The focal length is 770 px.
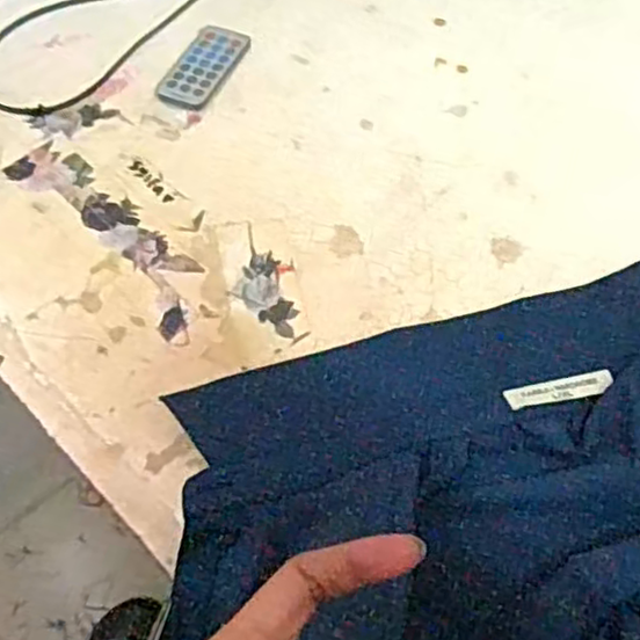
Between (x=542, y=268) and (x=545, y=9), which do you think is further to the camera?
(x=545, y=9)

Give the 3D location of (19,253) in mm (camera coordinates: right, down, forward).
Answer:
(-188, -43, 500)

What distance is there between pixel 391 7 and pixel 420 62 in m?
0.07

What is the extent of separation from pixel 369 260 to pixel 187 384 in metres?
0.14

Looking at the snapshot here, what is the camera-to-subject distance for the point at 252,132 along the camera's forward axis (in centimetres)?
54.9

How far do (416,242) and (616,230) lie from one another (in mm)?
135

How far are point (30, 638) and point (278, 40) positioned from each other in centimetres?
89.5

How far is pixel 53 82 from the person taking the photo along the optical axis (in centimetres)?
57.0

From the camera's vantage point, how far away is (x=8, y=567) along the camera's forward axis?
3.680 ft

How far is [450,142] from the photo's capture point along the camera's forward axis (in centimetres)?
54.6

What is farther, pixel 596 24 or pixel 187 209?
pixel 596 24

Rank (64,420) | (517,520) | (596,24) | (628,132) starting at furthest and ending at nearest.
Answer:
1. (596,24)
2. (628,132)
3. (64,420)
4. (517,520)

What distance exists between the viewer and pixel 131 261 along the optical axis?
0.50 meters

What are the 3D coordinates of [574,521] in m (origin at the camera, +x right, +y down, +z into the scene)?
(0.132, 0.104, 0.393)

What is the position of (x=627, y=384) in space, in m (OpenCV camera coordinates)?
(0.177, 0.037, 0.430)

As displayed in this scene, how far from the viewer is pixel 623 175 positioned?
0.52 m

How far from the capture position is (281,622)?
0.27m

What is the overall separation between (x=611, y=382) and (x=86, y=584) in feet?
3.04

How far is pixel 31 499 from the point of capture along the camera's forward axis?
1151 millimetres

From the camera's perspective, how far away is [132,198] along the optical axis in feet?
1.72

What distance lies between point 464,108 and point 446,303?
17.3 cm

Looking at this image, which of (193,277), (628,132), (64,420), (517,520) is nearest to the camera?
(517,520)

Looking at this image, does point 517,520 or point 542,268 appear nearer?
point 517,520
